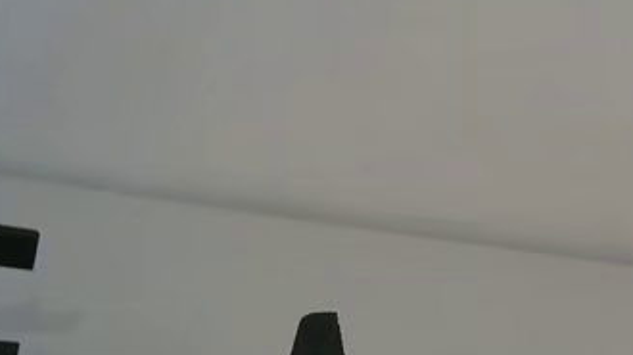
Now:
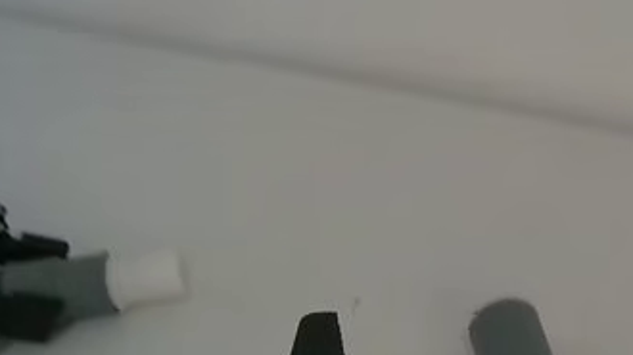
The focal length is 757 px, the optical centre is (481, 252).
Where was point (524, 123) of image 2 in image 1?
[508, 258]
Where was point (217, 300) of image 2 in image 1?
out of view
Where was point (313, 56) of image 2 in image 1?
[317, 211]
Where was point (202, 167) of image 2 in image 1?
[225, 309]
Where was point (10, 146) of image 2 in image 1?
[48, 299]
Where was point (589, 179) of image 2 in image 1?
[570, 302]
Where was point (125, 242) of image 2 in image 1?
out of view
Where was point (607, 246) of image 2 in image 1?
out of view
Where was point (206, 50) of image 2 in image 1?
[220, 210]
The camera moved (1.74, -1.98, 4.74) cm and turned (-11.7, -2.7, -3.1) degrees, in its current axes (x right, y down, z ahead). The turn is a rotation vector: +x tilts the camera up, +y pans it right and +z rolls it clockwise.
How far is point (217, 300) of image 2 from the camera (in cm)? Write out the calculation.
In image 1: out of view, so can't triangulate
Estimated depth: about 31.6 cm
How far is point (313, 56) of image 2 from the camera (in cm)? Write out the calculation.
In image 1: (317, 211)
Lens distortion: small
Corrected for the turn = (317, 211) rotated by (11.7, 2.7, 3.1) degrees = (356, 45)
Disparity in x = 356 - 313 = 43 px
Pixels from centre = 356 - 481 = -125 px
Depth = (focal length * move right - pixels from centre * move ahead) / disparity = (757 * 1.74 - (-125) * 4.74) / 43 = (1317.18 - (-592.5)) / 43 = 1909.68 / 43 = 44.4 cm
